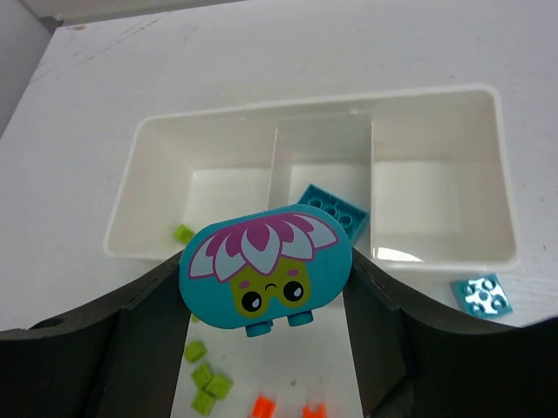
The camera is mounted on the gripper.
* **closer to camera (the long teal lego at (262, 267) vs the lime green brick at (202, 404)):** The long teal lego.
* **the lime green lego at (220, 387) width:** 1.9 cm.
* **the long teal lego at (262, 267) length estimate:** 5.9 cm.
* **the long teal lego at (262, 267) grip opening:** 3.5 cm.
